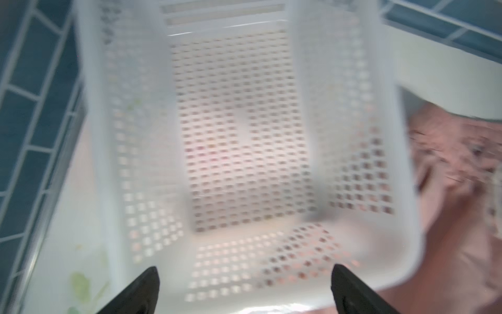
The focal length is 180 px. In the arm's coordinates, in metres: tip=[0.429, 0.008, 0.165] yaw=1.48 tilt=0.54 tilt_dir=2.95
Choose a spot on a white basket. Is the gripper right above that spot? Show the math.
White basket: pixel (253, 167)
Where the gripper would land: (236, 217)
Offset right in the image ≈ 0.025 m
Offset up in the image ≈ 0.066 m
Image right, in the arm's axes = (cos(yaw), sin(yaw)) = (cos(1.48), sin(1.48)) = (0.091, 0.996)
Image up, in the arm's axes = (-sin(yaw), cos(yaw)) = (-0.996, 0.091)
Move = offset right * image right + offset up * image up = 0.025 * (0.091, 0.996) + 0.066 * (-0.996, 0.091) = (-0.063, 0.031) m
Goal = tip + move = (0.429, 0.008) + (-0.063, 0.031) = (0.366, 0.039) m
Length of the move = sqrt((-0.063)^2 + 0.031^2) = 0.070 m
Lined up (within 0.02 m)? 0.070 >= 0.02, so no
